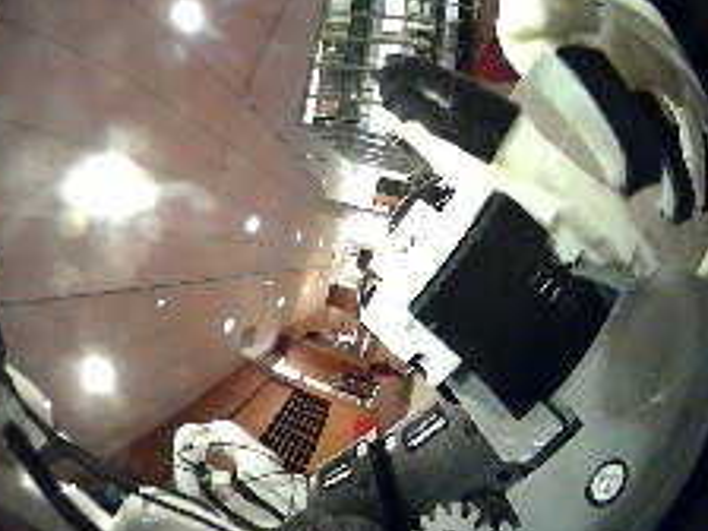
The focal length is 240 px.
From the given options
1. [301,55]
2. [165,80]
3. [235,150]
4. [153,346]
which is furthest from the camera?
[301,55]

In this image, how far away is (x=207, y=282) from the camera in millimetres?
2487

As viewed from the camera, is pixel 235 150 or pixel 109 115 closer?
pixel 109 115

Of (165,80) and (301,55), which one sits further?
(301,55)

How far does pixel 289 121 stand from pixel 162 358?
3.734m

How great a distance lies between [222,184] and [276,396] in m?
3.128

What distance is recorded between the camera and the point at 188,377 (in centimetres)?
236.5

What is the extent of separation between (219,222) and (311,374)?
10.853 ft

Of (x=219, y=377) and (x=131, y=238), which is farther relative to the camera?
(x=219, y=377)

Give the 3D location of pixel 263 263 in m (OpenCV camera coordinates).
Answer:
(-1.357, -0.024, 3.506)

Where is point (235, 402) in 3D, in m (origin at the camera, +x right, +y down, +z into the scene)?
(-1.566, 1.940, 2.802)

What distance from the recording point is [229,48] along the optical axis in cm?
187.8

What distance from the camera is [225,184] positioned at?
8.096ft

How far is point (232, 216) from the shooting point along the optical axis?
2.689 m

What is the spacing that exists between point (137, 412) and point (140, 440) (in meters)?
0.427

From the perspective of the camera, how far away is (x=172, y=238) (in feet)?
6.309

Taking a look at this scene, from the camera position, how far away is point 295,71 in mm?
3140

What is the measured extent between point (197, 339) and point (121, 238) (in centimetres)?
156.9

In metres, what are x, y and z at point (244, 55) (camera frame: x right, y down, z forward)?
(-1.180, -2.585, 2.125)

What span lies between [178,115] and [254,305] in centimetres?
276.4

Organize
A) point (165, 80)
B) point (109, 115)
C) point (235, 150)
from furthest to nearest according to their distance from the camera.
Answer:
1. point (235, 150)
2. point (165, 80)
3. point (109, 115)

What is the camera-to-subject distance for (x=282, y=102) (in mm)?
3092

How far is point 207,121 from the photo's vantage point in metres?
1.971
